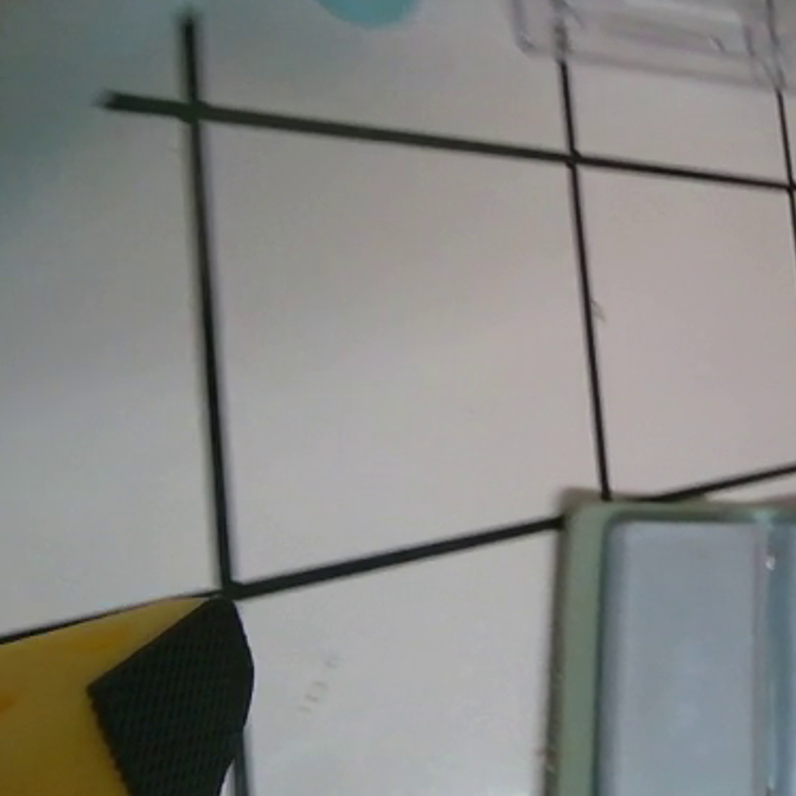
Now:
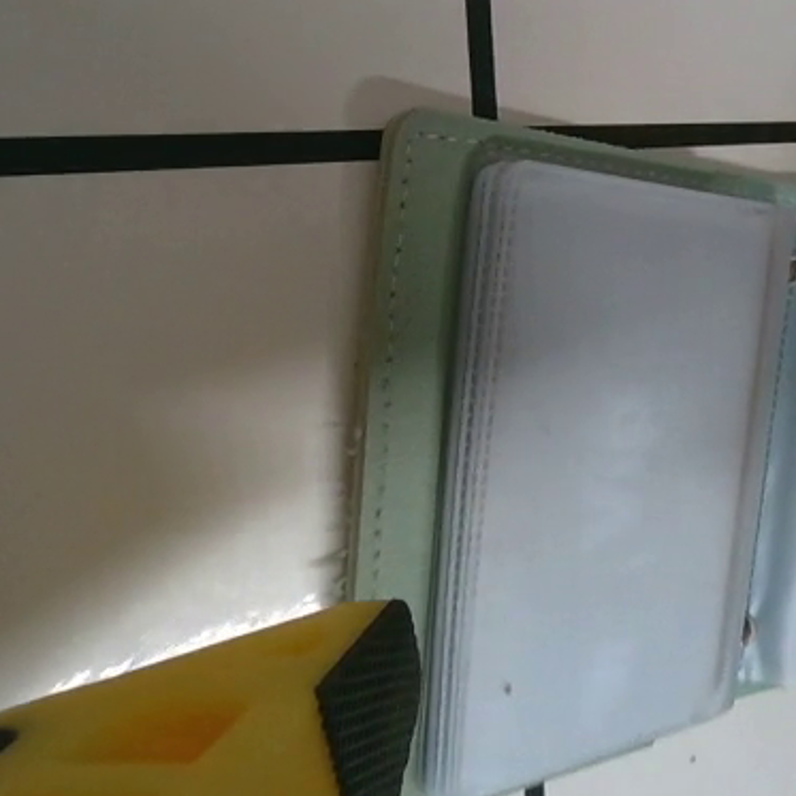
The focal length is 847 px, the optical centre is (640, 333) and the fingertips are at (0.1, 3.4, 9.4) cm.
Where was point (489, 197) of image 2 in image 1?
[615, 546]
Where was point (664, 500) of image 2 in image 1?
[713, 704]
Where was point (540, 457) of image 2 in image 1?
[646, 686]
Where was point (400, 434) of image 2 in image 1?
[577, 678]
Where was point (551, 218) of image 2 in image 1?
[644, 552]
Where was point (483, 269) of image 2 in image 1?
[613, 587]
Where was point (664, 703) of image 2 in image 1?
out of view
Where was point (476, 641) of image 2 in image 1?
out of view
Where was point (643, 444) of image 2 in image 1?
[699, 673]
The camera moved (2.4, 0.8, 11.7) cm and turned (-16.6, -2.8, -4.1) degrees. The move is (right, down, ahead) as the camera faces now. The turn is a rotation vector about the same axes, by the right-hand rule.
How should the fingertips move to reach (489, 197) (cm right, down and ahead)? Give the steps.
In image 1: (615, 546)
Lens distortion: small
Without the rotation = (615, 546) rotated by (16.6, 2.8, 4.1) degrees = (651, 296)
Parallax in x = 651 − 489 = 162 px
Pixels from centre = 651 − 640 = 11 px
Depth = (focal length × move right − pixels from centre × move ahead) / parallax = (847 × 2.4 − 11 × 11.7) / 162 = (2032.8 − 128.7) / 162 = 1904.1 / 162 = 11.8 cm
Right of the camera = (x − centre x) × depth / focal length = (489 − 640) × 11.8 / 847 = -2.1 cm
Down from the camera = (y − centre y) × depth / focal length = (197 − 333) × 11.8 / 847 = -1.9 cm
From the fingertips = (right, down, depth) − fingertips = (-2.1, -1.9, 11.8) − (0.1, 3.4, 9.4) = (-2.2, -5.3, 2.4) cm
Would the fingertips close on that exact spot? no
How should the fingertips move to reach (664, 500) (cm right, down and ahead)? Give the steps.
In image 1: (713, 704)
Lens distortion: small
Without the rotation = (713, 704) rotated by (16.6, 2.8, 4.1) degrees = (731, 444)
Parallax in x = 731 − 664 = 67 px
Pixels from centre = 731 − 640 = 91 px
Depth = (focal length × move right − pixels from centre × move ahead) / parallax = (847 × 2.4 − 91 × 11.7) / 67 = (2032.8 − 1064.7) / 67 = 968.1 / 67 = 14.4 cm
Right of the camera = (x − centre x) × depth / focal length = (664 − 640) × 14.4 / 847 = 0.4 cm
Down from the camera = (y − centre y) × depth / focal length = (500 − 333) × 14.4 / 847 = 2.8 cm
From the fingertips = (right, down, depth) − fingertips = (0.4, 2.8, 14.4) − (0.1, 3.4, 9.4) = (0.3, -0.6, 5.0) cm
Would the fingertips close on that exact spot? no
